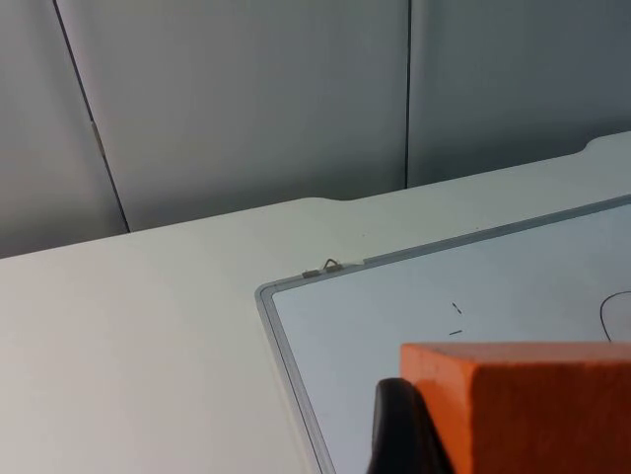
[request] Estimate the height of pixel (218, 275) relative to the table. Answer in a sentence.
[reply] It's 0.0 inches up.
